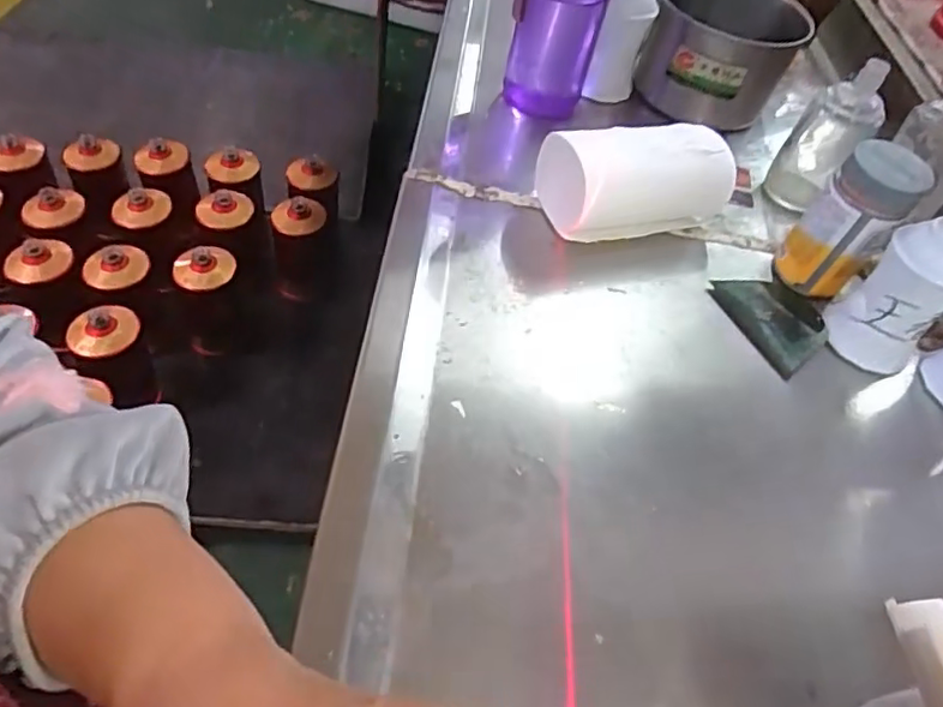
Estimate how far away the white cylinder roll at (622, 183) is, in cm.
51.2
